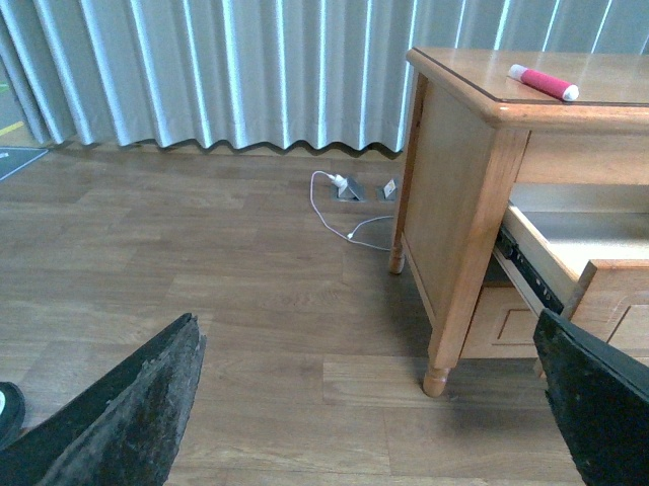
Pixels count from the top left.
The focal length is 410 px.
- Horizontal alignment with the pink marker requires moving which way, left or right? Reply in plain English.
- Right, no doubt.
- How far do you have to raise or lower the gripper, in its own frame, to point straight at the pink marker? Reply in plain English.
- Shift 6 mm up to line up.
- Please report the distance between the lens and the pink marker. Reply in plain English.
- About 430 mm.
